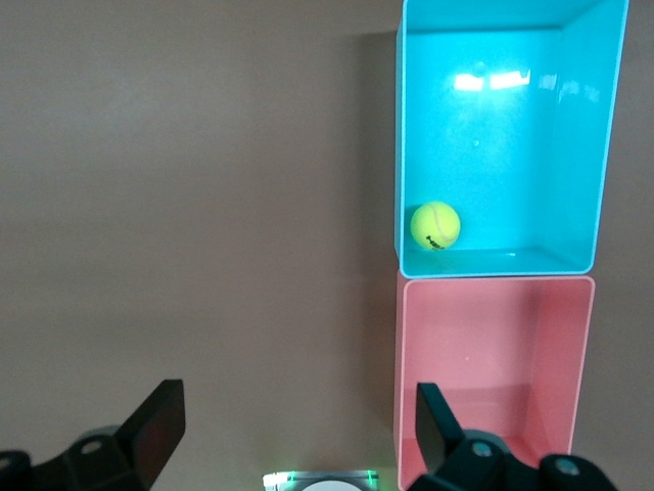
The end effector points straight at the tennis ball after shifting 15.1 cm to the right and 5.1 cm up.
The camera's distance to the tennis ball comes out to 51.4 cm.
